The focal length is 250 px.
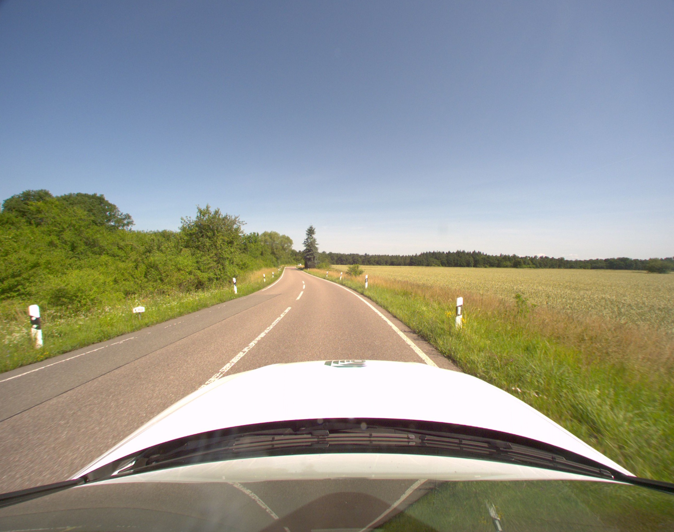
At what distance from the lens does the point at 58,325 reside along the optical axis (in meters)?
6.09

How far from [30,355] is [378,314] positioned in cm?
753

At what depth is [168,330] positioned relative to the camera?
6824 mm

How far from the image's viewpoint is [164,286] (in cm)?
1235

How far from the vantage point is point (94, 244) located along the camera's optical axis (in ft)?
79.9

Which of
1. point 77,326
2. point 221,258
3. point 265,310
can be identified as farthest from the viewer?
point 221,258

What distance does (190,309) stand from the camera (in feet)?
31.5

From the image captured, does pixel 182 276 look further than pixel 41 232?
No

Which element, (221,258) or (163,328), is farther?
(221,258)

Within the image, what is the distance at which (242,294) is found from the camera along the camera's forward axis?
14482mm

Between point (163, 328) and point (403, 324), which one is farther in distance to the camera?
point (163, 328)

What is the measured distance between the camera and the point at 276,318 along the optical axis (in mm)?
7769

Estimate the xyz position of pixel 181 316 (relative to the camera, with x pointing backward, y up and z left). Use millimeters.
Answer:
(-8691, -1774, 5533)

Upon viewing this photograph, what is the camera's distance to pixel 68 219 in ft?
78.5

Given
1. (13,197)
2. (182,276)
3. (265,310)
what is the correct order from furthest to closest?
(13,197) → (182,276) → (265,310)

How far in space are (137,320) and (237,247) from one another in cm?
1673

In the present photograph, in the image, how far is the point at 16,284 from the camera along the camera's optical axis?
9911 mm

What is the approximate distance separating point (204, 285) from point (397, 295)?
41.9ft

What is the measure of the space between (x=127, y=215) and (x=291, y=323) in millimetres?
92530

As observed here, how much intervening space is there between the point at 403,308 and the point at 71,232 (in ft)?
103

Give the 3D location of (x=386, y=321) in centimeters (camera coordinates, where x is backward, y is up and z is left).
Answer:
(-677, -152, -119)

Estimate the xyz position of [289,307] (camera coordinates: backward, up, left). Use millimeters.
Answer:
(-9588, -1634, 1974)

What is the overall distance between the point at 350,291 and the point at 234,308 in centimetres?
678
